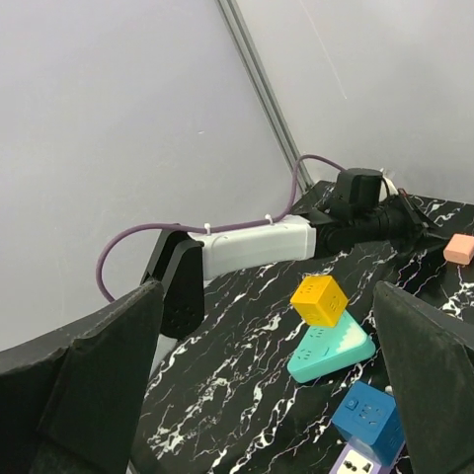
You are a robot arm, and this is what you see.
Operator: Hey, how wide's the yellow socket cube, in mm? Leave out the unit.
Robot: 80
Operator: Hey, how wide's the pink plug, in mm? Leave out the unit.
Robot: 41
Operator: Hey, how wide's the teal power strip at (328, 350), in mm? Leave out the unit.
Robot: 78
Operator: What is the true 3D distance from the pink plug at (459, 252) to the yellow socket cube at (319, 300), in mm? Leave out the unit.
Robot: 255
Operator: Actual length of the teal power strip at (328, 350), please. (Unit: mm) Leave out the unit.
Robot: 129
